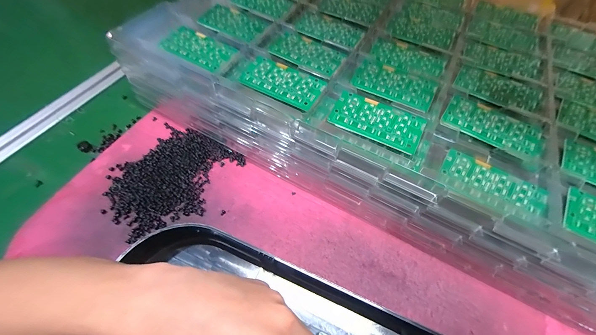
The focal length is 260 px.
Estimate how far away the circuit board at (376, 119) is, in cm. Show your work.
Endpoints: (334, 104), (420, 138)
Actual size ≈ 9.9 cm
Apparent size = sqrt((420 - 334)^2 + (138 - 104)^2) = 92 px
Depth = focal length * actual size / apparent size = 260 * 9.9 / 92 = 28.0 cm
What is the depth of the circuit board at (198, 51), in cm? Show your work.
Endpoints: (169, 34), (227, 62)
Actual size ≈ 7.7 cm
Apparent size = sqrt((227 - 169)^2 + (62 - 34)^2) = 64 px
Depth = focal length * actual size / apparent size = 260 * 7.7 / 64 = 31.3 cm
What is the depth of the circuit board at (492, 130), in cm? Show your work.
Endpoints: (446, 109), (542, 148)
Actual size ≈ 11.5 cm
Apparent size = sqrt((542 - 446)^2 + (148 - 109)^2) = 104 px
Depth = focal length * actual size / apparent size = 260 * 11.5 / 104 = 28.8 cm
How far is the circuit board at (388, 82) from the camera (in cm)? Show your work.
Endpoints: (354, 70), (433, 98)
Actual size ≈ 10.0 cm
Apparent size = sqrt((433 - 354)^2 + (98 - 70)^2) = 84 px
Depth = focal length * actual size / apparent size = 260 * 10.0 / 84 = 31.0 cm
